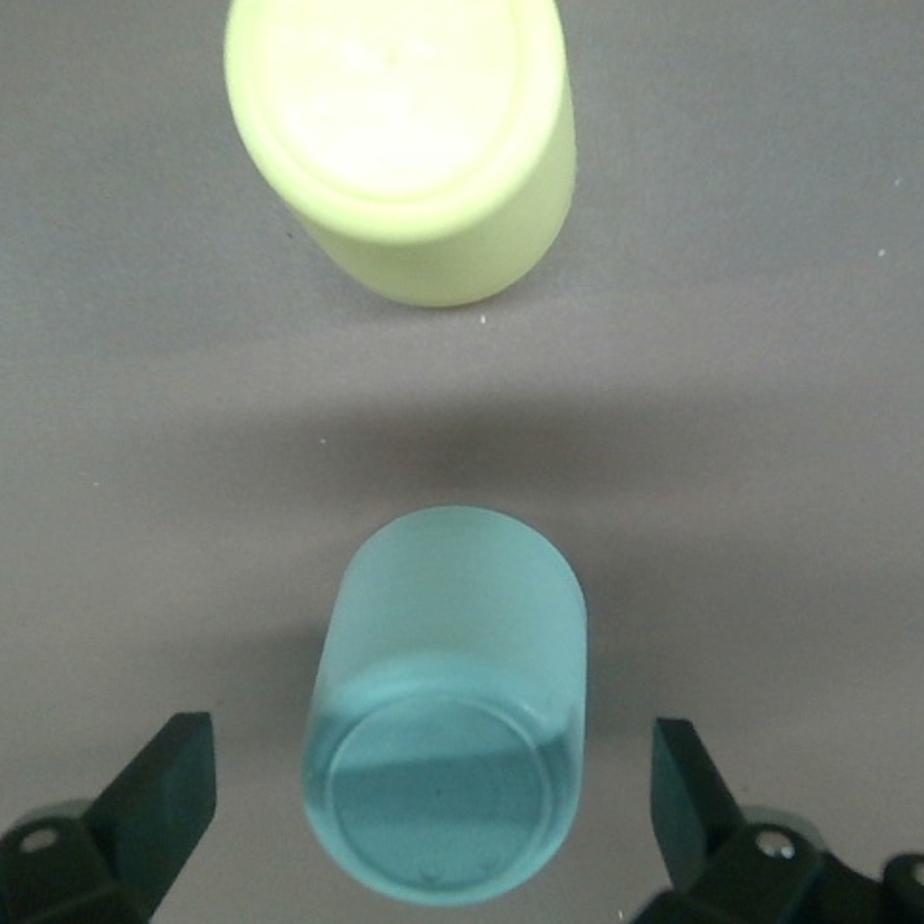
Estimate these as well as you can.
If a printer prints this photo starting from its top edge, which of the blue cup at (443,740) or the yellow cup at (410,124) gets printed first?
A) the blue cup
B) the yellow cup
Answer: B)
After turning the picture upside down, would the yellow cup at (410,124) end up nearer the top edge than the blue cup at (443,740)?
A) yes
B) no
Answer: B)
